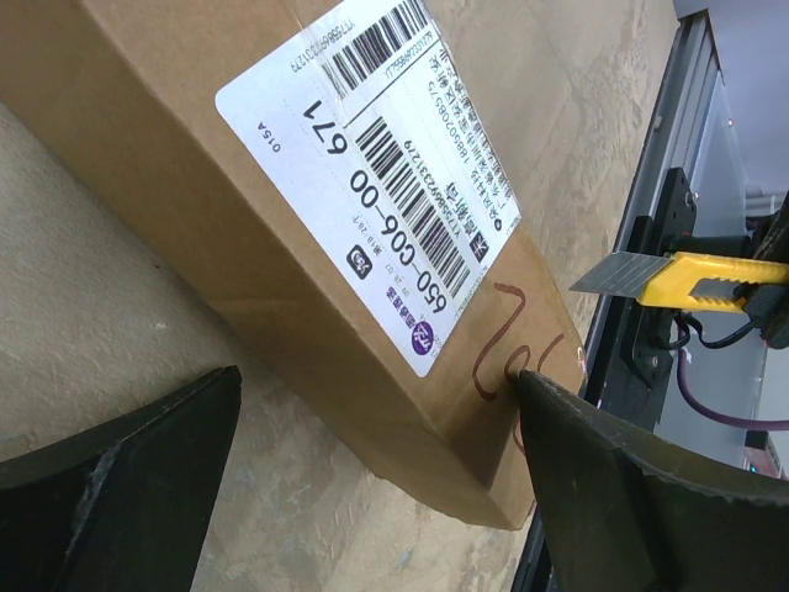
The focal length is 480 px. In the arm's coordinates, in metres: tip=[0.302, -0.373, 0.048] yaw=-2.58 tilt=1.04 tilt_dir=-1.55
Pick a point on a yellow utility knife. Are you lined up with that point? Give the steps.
Yellow utility knife: at (694, 283)
Going straight down, the gripper lands at: (375, 379)
Gap right in the picture ~ 0.100 m
Gap up in the picture ~ 0.032 m
Picture right, in the arm's axes = (cos(yaw), sin(yaw)) = (cos(-2.58), sin(-2.58)) = (-0.846, -0.533)
Picture up, in the arm's axes = (-sin(yaw), cos(yaw)) = (0.533, -0.846)
Move = gap right * picture right + gap up * picture up = 0.100 * (-0.846, -0.533) + 0.032 * (0.533, -0.846) = (-0.068, -0.080) m
Goal = tip + move = (0.302, -0.373) + (-0.068, -0.080) = (0.234, -0.453) m
Length of the move = sqrt((-0.068)**2 + (-0.080)**2) = 0.105 m
Lined up (within 0.02 m)? 0.105 >= 0.02, so no
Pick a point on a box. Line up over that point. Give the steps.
Box: at (318, 181)
Going straight down, the gripper lands at: (375, 379)
Gap right in the picture ~ -0.042 m
Gap up in the picture ~ 0.049 m
Picture right, in the arm's axes = (cos(yaw), sin(yaw)) = (cos(-2.58), sin(-2.58)) = (-0.846, -0.533)
Picture up, in the arm's axes = (-sin(yaw), cos(yaw)) = (0.533, -0.846)
Move = gap right * picture right + gap up * picture up = -0.042 * (-0.846, -0.533) + 0.049 * (0.533, -0.846) = (0.062, -0.019) m
Goal = tip + move = (0.302, -0.373) + (0.062, -0.019) = (0.364, -0.392) m
Length of the move = sqrt(0.062**2 + (-0.019)**2) = 0.065 m
Already lined up (within 0.02 m)? 0.065 >= 0.02, so no
